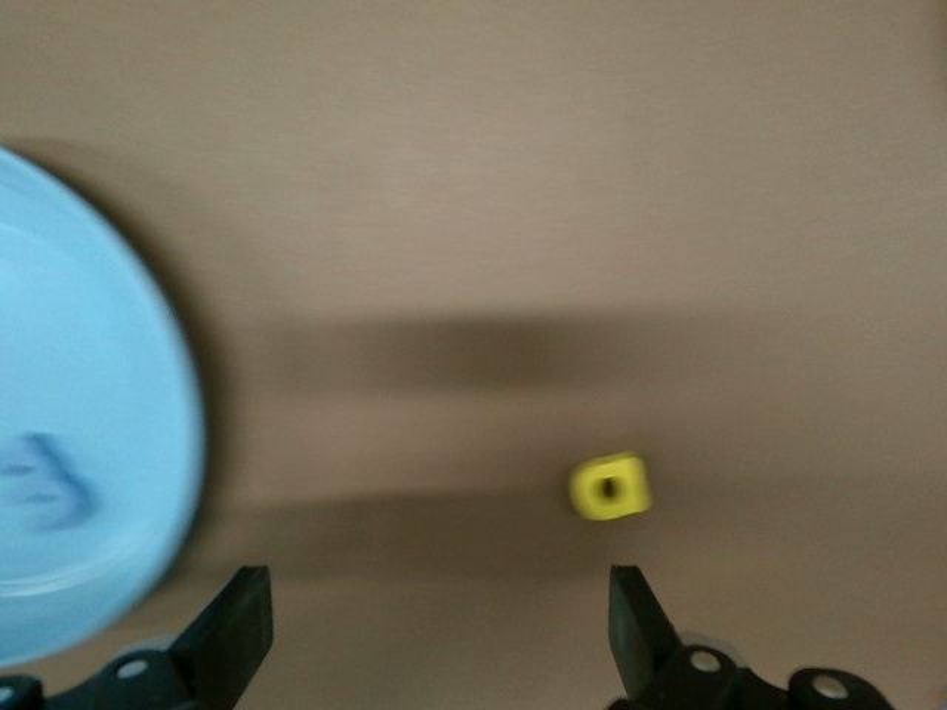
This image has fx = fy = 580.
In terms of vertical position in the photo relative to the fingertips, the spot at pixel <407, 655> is further down.
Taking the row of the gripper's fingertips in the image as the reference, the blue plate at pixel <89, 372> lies above it.
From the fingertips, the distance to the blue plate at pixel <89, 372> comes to 15.7 centimeters.
